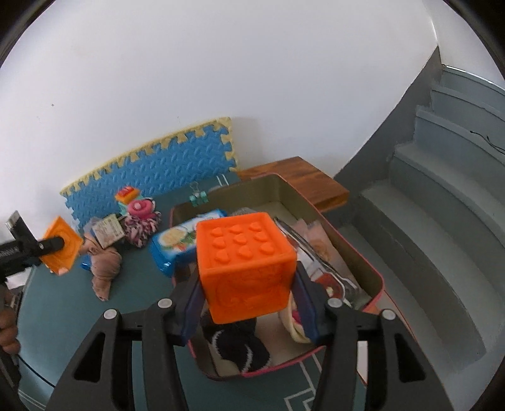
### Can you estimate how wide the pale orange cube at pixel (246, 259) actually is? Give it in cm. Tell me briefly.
To fit around the pale orange cube at pixel (246, 259), the fingers should spread 5.2 centimetres.

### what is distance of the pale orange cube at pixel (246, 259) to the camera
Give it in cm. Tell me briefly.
Measured from the camera, the pale orange cube at pixel (246, 259) is 10.2 centimetres away.

